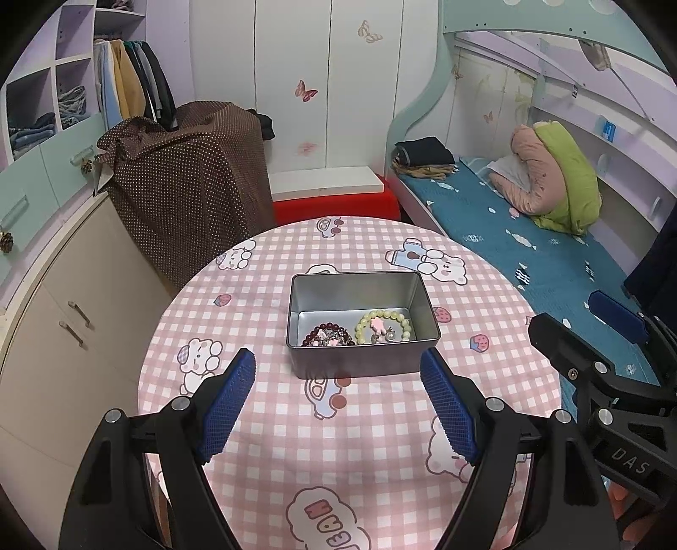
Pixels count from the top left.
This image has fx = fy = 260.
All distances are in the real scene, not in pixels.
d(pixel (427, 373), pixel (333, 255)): 328 mm.
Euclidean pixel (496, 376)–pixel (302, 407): 232 mm.
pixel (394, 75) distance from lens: 1139 mm.
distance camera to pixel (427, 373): 107 mm.
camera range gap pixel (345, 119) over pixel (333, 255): 896 mm.
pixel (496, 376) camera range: 265 mm.
